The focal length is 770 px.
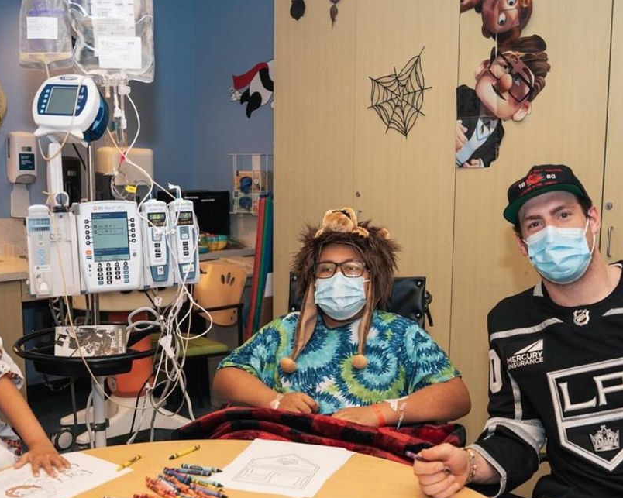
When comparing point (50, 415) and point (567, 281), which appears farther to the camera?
point (50, 415)

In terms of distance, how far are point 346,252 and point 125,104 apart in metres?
3.26

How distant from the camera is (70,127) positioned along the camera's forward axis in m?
2.16

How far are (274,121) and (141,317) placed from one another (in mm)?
1232

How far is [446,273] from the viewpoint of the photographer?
3.41 meters

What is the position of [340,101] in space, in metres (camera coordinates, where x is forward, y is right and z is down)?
(3.76, 0.14, -0.71)

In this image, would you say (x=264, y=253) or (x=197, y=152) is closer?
(x=264, y=253)

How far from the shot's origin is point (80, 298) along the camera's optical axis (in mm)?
3876

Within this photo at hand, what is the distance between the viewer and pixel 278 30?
4.01 m

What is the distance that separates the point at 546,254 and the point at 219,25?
13.0 feet

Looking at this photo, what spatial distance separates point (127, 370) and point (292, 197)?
70.4 inches

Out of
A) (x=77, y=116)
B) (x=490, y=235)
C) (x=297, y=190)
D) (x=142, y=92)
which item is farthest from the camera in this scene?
(x=142, y=92)

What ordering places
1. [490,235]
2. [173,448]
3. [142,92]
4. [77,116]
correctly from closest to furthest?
[173,448]
[77,116]
[490,235]
[142,92]

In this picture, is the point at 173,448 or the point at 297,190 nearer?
the point at 173,448

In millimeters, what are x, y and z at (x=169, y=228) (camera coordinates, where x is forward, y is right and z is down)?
(2359, -440, -62)

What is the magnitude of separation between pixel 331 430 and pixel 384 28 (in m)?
2.27

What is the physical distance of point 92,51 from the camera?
237cm

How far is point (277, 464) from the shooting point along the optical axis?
1.61 metres

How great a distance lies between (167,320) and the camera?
8.12 ft

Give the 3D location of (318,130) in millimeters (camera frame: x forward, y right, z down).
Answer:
(3857, 35, -587)

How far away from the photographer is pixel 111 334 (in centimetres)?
238

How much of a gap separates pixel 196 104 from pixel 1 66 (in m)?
1.43

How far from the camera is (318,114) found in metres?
3.86
